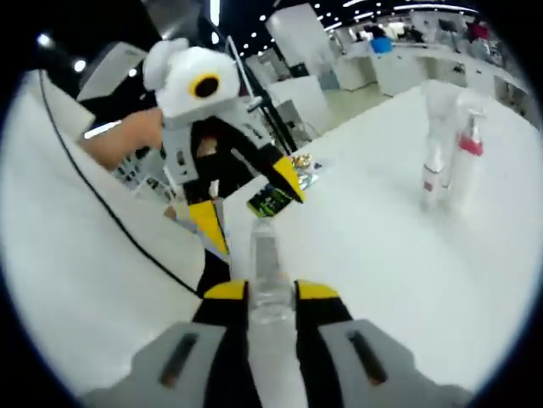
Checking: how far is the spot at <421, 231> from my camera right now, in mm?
193 millimetres

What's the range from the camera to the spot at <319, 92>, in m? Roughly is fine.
1.73 metres

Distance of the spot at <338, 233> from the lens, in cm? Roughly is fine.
28 centimetres

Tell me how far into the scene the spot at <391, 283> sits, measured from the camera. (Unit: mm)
176 millimetres

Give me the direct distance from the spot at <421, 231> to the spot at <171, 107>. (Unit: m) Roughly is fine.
0.33 metres

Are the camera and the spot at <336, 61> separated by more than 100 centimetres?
Yes

